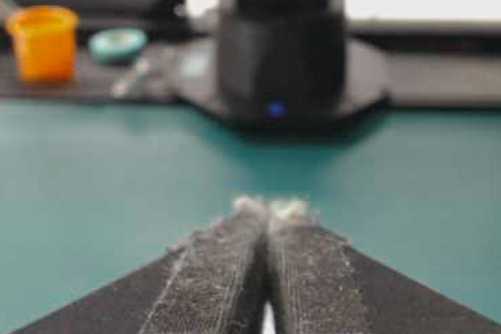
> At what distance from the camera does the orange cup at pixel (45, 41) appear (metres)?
Around 0.834 metres.
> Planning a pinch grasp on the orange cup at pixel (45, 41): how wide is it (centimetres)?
That'd be about 5.9 centimetres.
